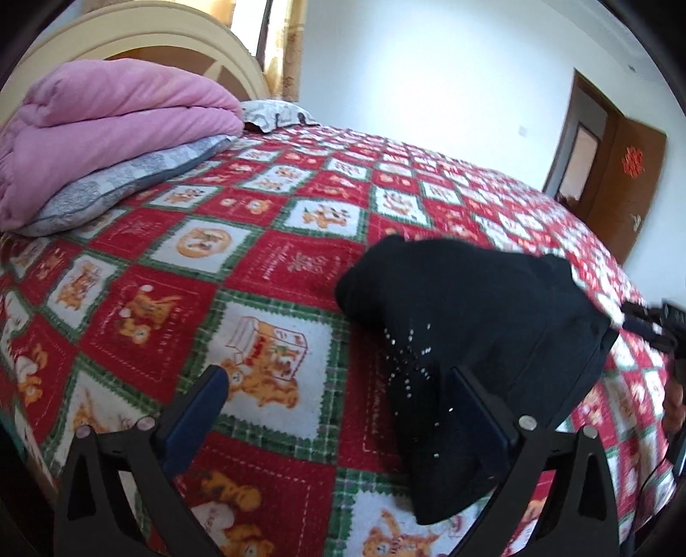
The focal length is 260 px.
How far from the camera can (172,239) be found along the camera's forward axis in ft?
0.692

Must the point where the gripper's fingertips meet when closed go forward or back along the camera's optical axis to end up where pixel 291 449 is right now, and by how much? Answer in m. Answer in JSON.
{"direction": "back", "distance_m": 0.019}

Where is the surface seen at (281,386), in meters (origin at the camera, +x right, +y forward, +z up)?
(-0.030, 0.135, -0.052)

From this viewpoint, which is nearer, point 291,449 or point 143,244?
point 291,449

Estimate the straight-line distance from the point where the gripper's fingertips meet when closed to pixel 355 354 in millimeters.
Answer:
27

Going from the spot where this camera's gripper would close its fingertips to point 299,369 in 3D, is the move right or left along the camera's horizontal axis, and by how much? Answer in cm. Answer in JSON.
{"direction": "left", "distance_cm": 2.0}

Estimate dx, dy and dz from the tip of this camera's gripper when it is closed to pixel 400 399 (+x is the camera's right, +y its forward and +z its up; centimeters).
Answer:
(3.0, -2.2, -1.3)

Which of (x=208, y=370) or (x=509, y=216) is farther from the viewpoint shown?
(x=509, y=216)

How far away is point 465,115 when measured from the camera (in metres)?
1.657

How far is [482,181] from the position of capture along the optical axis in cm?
77.5

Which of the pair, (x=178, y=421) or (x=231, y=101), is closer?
(x=178, y=421)

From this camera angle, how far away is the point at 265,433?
0.380 ft

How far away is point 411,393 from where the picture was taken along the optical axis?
105 millimetres

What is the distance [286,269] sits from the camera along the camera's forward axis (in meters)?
0.202

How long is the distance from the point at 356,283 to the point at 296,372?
0.197 ft

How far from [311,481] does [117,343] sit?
0.150 metres

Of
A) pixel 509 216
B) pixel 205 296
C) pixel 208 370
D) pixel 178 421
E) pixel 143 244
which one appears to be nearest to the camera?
pixel 178 421

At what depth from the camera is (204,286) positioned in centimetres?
17.6

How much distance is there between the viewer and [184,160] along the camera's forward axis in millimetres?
362

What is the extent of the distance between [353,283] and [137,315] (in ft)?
0.496

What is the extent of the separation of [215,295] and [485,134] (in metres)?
2.504

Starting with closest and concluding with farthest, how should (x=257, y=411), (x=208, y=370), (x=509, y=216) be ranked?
(x=208, y=370)
(x=257, y=411)
(x=509, y=216)

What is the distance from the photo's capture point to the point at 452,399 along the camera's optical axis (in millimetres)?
95

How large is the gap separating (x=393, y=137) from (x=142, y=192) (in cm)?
215.4

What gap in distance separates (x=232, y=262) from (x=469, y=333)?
176mm

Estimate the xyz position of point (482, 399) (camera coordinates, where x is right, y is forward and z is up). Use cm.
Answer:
(5.2, 7.6, -3.8)

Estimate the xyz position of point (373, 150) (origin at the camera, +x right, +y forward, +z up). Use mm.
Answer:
(122, 740, 451)
